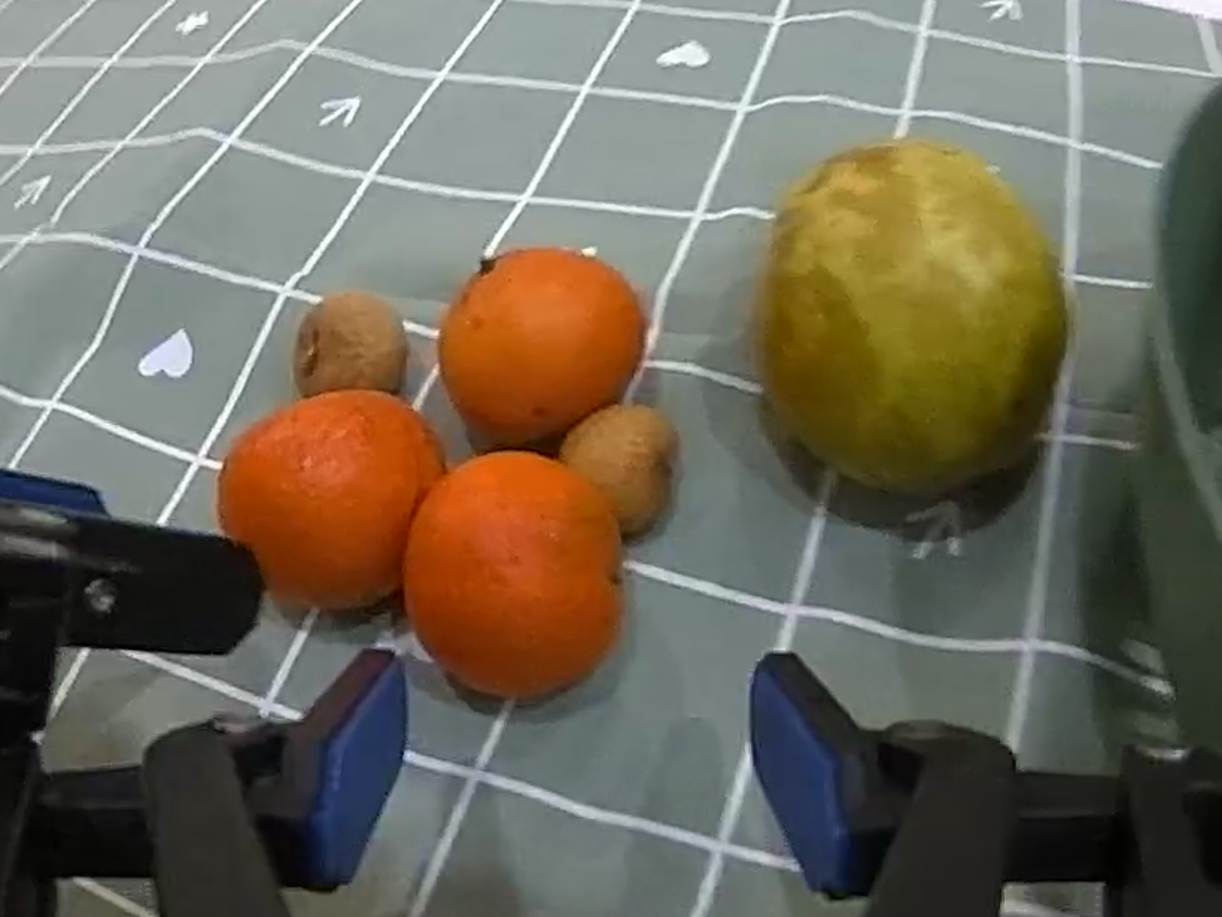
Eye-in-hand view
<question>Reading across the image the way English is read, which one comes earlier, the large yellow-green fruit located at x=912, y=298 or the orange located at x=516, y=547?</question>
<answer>The orange.</answer>
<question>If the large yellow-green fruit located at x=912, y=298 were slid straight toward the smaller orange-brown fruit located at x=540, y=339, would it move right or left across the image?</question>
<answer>Left.</answer>
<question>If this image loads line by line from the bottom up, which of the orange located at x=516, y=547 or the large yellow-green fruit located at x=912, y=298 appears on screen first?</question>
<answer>The orange.</answer>
